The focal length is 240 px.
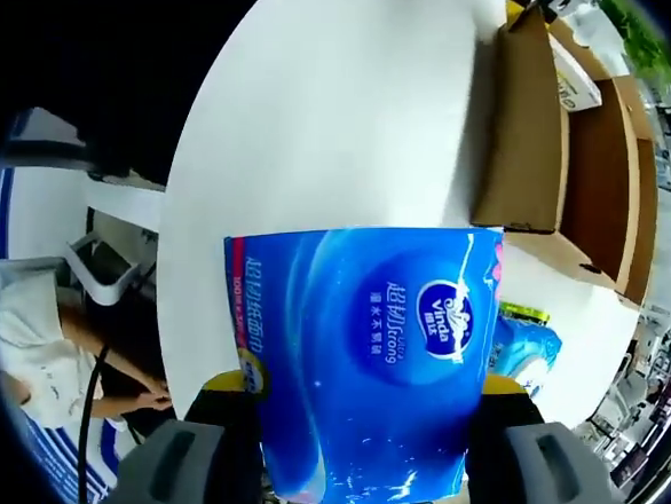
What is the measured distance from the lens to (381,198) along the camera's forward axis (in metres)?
0.17

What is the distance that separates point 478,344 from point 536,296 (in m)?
0.23

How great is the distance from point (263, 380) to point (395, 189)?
15.6cm

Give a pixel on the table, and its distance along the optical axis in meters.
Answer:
(337,124), 0.165 meters

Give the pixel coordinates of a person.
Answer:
(39, 331)

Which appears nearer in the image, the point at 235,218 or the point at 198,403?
the point at 198,403

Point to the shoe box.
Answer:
(554,136)

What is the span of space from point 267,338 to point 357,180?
0.14m

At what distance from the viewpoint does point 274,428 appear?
0.06m

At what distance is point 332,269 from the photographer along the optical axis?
6.0cm

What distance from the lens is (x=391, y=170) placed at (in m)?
0.17

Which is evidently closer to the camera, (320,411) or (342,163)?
(320,411)

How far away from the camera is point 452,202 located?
0.18 m

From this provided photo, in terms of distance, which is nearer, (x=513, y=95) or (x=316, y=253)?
(x=316, y=253)

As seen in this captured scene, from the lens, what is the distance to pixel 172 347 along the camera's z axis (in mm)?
179

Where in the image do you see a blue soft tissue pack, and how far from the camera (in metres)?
(365, 365), 0.058 metres

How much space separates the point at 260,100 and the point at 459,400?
21.8 cm

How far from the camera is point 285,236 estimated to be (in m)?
0.06

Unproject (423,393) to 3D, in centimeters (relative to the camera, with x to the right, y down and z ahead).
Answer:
(2.4, 4.0, 5.6)

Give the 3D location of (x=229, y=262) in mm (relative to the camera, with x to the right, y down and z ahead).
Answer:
(-31, 3, 66)

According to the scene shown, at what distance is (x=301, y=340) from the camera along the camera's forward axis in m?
0.06
